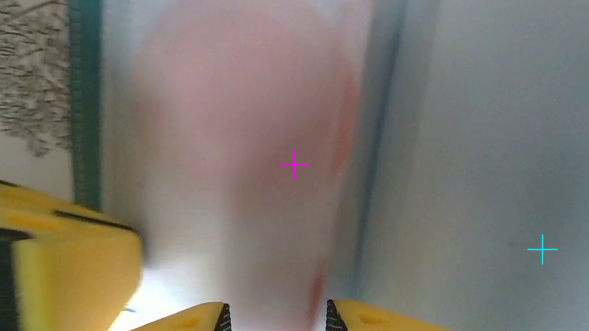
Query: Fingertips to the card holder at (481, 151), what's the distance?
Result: 59 millimetres
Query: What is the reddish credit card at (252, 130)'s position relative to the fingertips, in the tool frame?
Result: left 6 millimetres / up 41 millimetres / forward 17 millimetres
